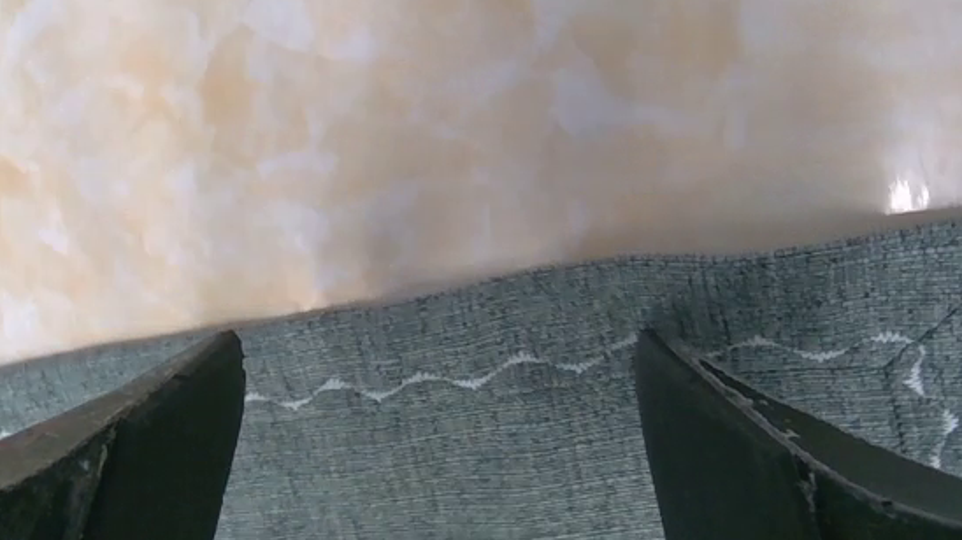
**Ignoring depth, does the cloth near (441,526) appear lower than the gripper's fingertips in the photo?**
yes

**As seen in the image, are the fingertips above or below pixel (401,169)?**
below

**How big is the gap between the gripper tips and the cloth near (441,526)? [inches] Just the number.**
2.1

